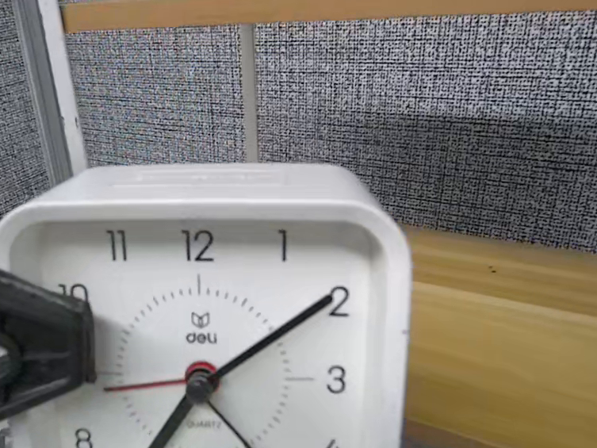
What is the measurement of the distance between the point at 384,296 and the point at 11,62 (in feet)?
2.783

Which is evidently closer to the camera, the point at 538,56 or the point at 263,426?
the point at 263,426

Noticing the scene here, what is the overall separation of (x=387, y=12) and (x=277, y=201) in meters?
0.118

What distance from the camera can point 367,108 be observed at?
2.142 feet

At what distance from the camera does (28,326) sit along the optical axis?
3.73 inches

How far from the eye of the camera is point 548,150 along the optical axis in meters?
0.592

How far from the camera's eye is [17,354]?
9.3cm

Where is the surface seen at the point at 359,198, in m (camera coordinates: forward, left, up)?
(0.106, -0.011, 0.004)

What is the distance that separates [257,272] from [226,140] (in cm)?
65.7

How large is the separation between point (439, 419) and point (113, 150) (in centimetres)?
72.4

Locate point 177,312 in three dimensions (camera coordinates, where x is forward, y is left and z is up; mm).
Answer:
(110, 26, -18)

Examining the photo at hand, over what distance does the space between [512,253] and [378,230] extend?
331 mm

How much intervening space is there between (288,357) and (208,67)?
65.9 centimetres

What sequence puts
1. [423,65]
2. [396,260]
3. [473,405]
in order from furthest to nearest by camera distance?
1. [423,65]
2. [473,405]
3. [396,260]

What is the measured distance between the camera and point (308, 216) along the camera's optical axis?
0.103m

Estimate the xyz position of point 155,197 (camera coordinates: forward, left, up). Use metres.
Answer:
(0.105, 0.029, 0.005)

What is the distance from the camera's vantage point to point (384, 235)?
0.101 metres

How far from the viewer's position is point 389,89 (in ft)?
2.087

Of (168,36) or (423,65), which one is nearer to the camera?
(423,65)

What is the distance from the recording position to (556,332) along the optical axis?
1.053 feet

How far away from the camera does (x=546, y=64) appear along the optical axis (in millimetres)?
568

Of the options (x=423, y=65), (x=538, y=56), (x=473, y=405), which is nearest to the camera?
(x=473, y=405)

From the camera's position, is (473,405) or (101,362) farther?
(473,405)
